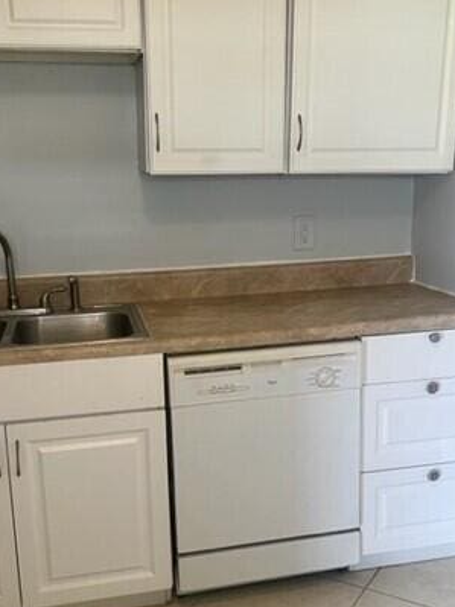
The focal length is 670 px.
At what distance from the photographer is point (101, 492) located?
1871 mm

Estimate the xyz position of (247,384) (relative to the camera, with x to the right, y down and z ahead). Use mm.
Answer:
(57, 233, 1911)

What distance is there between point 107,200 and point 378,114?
955 mm

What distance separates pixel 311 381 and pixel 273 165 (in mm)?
709

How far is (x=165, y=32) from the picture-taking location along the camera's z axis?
199 cm

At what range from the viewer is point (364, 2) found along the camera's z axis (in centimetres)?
210

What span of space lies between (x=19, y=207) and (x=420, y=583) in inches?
71.9

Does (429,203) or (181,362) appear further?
(429,203)

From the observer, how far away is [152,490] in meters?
1.91

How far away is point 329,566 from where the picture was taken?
6.87 feet

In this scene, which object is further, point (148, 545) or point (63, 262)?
point (63, 262)

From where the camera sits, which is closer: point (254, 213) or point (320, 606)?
point (320, 606)

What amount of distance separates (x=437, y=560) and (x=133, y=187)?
1.67 m

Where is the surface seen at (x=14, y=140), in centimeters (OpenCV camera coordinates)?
(-71, -54, 225)

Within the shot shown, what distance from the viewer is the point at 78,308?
2.28 metres

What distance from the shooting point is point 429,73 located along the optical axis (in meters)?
2.19

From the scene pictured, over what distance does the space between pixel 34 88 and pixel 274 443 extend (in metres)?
1.39

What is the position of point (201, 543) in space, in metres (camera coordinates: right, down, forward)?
(-0.08, 0.72, 1.97)

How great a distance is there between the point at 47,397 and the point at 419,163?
142 cm

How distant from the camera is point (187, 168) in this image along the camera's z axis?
210 centimetres

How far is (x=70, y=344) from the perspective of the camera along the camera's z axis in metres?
1.79
